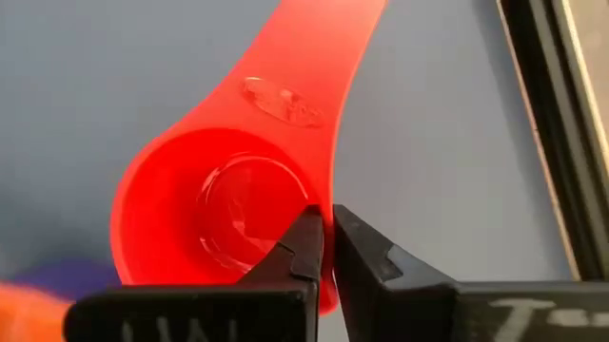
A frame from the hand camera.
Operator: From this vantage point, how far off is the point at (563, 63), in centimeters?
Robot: 20.2 centimeters.
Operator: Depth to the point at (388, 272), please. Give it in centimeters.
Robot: 6.2 centimeters.
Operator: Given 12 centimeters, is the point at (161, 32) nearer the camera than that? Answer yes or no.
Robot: No.
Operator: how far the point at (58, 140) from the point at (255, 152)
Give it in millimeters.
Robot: 151 millimeters.
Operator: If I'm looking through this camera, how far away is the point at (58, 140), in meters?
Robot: 0.195 meters.
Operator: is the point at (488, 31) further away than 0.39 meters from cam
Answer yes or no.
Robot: No.
